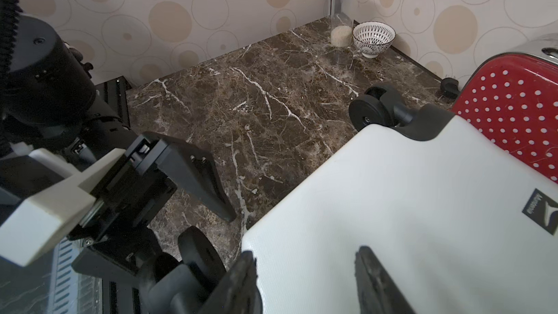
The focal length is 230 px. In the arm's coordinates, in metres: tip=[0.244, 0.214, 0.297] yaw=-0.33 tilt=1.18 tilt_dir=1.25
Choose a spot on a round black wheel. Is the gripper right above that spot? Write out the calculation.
Round black wheel: at (367, 110)
Spot straight below the gripper: (310, 292)
Gap right in the image ~ 0.065 m
Gap up in the image ~ 0.162 m
Image right, in the arm's axes = (cos(yaw), sin(yaw)) = (cos(-0.33), sin(-0.33)) = (0.946, -0.324)
Image up, in the arm's axes = (-sin(yaw), cos(yaw)) = (0.324, 0.946)
Move = gap right * image right + gap up * image up = 0.065 * (0.946, -0.324) + 0.162 * (0.324, 0.946) = (0.114, 0.132) m
New position = tip + move = (0.244, 0.214) + (0.114, 0.132) = (0.358, 0.346) m
Distance to move = sqrt(0.114**2 + 0.132**2) = 0.174 m
Lined up (within 0.02 m)? 0.174 >= 0.02, so no
